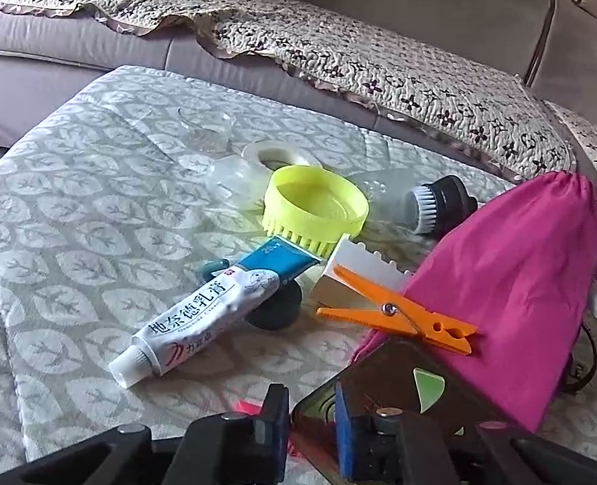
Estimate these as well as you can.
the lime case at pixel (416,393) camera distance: 5.8 inches
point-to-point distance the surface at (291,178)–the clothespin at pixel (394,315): 3.8 inches
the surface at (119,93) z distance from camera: 12.3 inches
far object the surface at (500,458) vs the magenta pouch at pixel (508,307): the magenta pouch at pixel (508,307)
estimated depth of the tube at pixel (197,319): 6.6 inches
